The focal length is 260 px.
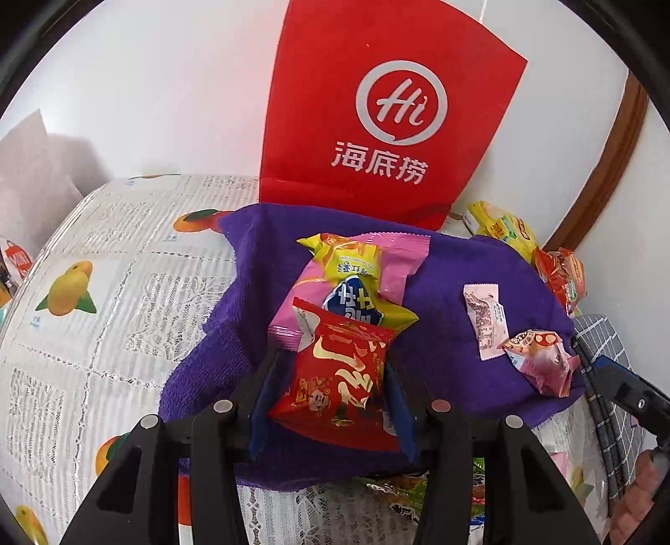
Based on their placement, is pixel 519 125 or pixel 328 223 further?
pixel 519 125

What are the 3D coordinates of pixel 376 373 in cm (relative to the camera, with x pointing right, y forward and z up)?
(1.9, 10.0, -3.3)

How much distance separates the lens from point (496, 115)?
174 mm

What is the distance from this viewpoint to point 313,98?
0.168m

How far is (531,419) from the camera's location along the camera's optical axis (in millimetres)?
130

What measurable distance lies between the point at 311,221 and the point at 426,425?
0.644ft

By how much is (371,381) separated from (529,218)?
1.930 ft

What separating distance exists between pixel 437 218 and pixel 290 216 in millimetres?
181

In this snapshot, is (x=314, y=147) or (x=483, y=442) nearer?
(x=483, y=442)

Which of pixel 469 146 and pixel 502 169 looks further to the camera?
pixel 502 169

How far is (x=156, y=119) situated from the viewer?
9.04 inches

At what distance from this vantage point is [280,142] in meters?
0.201

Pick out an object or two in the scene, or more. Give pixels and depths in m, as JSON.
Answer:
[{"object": "purple cloth", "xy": [444, 294], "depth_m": 0.244}, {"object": "pale pink wafer packet", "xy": [484, 321], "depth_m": 0.209}, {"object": "pink strawberry packet", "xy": [540, 361], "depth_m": 0.170}]

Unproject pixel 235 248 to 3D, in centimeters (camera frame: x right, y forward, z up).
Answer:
(-8.4, 21.4, 3.8)

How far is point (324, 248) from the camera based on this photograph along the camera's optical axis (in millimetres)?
170

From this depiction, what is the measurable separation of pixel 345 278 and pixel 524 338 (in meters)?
0.185

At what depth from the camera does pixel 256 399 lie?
0.269 feet

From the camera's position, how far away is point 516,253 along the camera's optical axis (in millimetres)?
284
